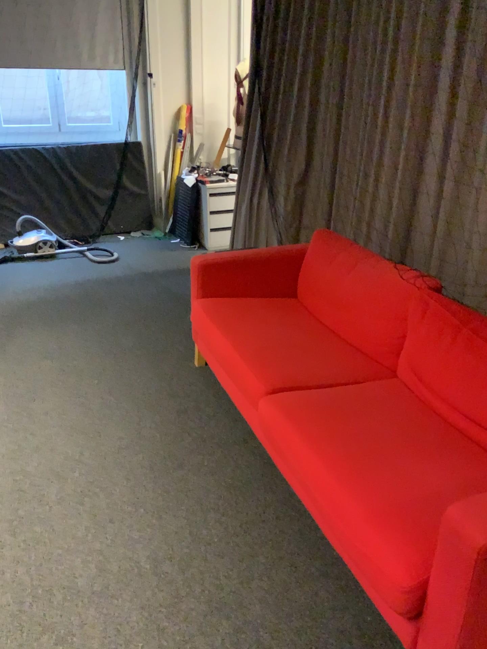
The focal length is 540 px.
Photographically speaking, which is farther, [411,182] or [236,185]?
[236,185]

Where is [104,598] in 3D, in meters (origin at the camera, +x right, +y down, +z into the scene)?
(-0.43, 0.86, 1.65)

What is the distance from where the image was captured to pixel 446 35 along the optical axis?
2346mm

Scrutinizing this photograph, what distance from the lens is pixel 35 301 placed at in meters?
3.85

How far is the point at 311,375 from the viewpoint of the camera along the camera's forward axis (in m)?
2.12

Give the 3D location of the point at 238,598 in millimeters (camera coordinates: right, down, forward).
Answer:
(-13, 870, 1659)

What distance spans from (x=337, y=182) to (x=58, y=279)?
7.69 ft

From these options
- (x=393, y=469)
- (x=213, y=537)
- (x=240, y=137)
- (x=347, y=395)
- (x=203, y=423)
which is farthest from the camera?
(x=240, y=137)

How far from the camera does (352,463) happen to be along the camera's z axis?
1.61 meters

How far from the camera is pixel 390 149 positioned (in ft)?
9.25

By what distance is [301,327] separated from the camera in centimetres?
256

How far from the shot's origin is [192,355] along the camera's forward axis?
10.1ft

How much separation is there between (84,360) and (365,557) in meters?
2.10

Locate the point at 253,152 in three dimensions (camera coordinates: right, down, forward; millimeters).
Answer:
(82, -1221, 3957)

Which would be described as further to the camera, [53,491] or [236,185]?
[236,185]

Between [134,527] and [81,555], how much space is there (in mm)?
200

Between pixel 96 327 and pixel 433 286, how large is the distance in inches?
84.2

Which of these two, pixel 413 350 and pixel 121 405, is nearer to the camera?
pixel 413 350

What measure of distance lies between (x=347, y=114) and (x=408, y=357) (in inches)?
64.7

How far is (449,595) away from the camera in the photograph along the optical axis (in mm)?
1175

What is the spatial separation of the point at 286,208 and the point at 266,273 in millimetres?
936

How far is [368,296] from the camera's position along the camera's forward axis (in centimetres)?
238

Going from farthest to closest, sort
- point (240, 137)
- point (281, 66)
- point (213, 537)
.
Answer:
point (240, 137) > point (281, 66) > point (213, 537)
